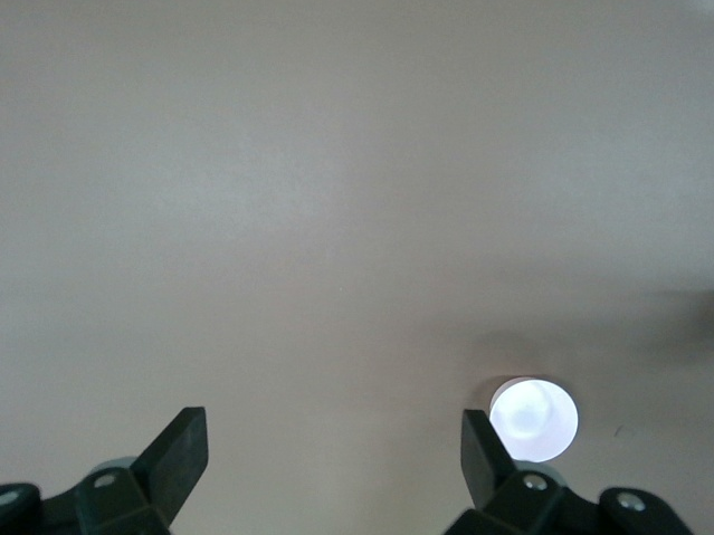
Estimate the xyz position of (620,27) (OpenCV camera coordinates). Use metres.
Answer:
(0.343, -0.312, 0.558)

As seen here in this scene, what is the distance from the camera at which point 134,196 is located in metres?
0.627

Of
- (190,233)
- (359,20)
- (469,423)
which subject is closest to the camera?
(469,423)

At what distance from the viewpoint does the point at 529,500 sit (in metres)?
0.098

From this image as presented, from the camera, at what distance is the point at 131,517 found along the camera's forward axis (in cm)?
8.7

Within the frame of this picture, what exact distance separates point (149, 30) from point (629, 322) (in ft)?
2.569

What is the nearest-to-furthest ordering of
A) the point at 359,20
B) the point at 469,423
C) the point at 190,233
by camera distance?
the point at 469,423, the point at 359,20, the point at 190,233

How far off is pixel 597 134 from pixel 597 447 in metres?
0.444

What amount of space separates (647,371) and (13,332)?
3.089ft

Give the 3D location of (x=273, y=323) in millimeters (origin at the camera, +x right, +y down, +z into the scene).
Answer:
(-122, 82, 633)

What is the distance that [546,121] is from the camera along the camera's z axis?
1.893ft

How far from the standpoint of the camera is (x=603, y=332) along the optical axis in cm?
60.2

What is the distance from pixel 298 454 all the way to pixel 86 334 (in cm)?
37.0

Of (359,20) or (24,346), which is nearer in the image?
(359,20)

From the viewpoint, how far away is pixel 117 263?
2.098ft

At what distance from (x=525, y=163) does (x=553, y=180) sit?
0.146 feet

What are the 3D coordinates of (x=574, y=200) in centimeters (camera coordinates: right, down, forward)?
(29.7, -9.1, 58.5)

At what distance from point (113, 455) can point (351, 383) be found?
1.299 feet

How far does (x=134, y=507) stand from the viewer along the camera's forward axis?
0.308 ft

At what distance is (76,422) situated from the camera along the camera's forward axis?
67.2 cm

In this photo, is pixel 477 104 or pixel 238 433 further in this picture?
pixel 238 433

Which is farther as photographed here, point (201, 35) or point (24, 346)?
point (24, 346)

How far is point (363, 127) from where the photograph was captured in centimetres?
59.5
